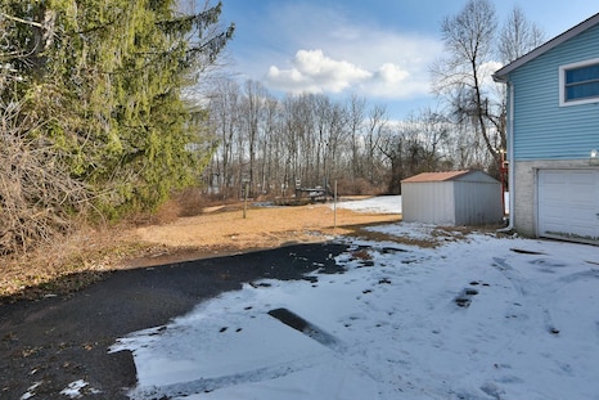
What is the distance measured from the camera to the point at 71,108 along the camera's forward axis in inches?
273

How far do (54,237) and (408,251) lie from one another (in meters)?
6.98

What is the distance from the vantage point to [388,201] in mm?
22395

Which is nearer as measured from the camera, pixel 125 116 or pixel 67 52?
pixel 67 52

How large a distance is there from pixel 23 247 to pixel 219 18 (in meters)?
6.92

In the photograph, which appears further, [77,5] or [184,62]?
[184,62]

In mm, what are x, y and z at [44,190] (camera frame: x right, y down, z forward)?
(-4244, -193, 6297)

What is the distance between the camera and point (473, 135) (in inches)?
1146

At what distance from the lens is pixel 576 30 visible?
784 centimetres

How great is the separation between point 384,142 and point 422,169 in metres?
6.50

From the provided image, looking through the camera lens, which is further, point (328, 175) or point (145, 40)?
point (328, 175)

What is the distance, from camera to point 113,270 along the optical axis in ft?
23.3

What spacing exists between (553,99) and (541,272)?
5.35 metres

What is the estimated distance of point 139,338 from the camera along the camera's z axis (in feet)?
13.5

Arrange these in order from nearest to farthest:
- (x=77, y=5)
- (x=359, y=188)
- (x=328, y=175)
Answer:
(x=77, y=5)
(x=359, y=188)
(x=328, y=175)

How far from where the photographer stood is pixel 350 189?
30.1 meters

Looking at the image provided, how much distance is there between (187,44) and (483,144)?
26785 mm

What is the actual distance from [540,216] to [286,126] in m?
30.1

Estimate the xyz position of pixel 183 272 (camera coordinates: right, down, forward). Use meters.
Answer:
(-2.13, 1.31, 6.89)

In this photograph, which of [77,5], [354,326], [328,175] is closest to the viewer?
[354,326]

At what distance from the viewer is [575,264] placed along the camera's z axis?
6228 mm

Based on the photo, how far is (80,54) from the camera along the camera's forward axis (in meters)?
6.58

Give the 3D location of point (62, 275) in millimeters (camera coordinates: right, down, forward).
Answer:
(-4132, 1291, 6704)
